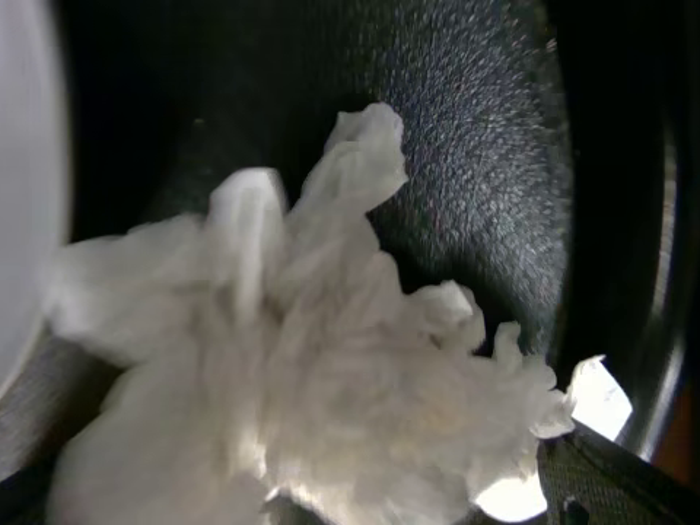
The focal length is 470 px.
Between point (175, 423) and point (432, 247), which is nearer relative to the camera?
point (175, 423)

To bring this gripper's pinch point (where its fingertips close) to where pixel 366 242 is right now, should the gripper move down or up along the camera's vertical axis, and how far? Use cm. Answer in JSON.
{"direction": "up", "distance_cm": 3.8}

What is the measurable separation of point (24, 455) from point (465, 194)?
135 millimetres

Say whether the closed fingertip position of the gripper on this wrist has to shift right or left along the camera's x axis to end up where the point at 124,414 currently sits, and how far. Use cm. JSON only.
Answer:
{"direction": "left", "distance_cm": 3.2}

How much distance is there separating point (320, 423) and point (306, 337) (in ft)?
0.048

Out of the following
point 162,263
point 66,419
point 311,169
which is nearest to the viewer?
point 162,263

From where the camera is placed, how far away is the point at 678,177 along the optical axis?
0.279 ft

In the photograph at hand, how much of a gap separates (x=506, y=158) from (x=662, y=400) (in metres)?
0.064

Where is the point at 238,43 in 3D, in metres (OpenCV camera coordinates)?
(-0.020, -0.040, 0.085)

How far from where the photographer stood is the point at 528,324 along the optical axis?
0.360 feet

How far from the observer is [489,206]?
9.8 centimetres

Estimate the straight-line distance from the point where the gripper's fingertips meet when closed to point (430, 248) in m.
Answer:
0.043

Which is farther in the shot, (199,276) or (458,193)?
(458,193)

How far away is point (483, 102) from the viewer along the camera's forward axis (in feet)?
0.295

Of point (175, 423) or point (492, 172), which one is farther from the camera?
point (492, 172)

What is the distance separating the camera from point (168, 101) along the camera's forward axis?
89 millimetres

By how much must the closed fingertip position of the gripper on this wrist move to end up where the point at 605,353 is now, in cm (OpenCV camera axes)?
(5.8, -1.4, 1.0)

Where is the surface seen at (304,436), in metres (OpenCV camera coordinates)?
(-0.008, 0.029, 0.079)

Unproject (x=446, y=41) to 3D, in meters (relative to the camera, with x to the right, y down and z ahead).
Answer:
(0.017, -0.040, 0.085)

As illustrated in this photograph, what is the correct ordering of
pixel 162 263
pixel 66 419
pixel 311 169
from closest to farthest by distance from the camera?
pixel 162 263
pixel 311 169
pixel 66 419

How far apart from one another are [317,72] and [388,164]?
2.2 centimetres

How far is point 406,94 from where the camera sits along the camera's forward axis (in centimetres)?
8.9

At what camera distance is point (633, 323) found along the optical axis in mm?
101

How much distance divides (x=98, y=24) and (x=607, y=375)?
12.3 centimetres

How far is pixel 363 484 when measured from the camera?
8.0 cm

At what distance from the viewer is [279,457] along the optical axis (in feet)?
0.259
